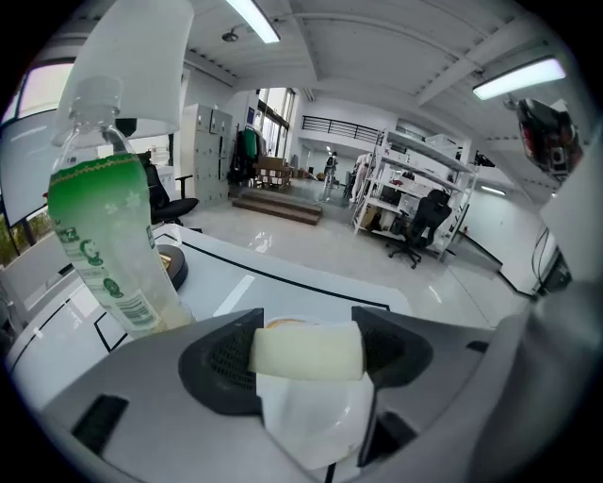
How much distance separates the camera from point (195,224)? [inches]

approx. 75.5 inches

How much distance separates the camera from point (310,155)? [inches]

approx. 204.7 inches

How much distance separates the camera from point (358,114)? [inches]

approx. 149.9 inches

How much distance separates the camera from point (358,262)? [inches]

approx. 70.9 inches

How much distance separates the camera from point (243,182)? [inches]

approx. 136.5 inches

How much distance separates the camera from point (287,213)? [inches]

approx. 105.7 inches

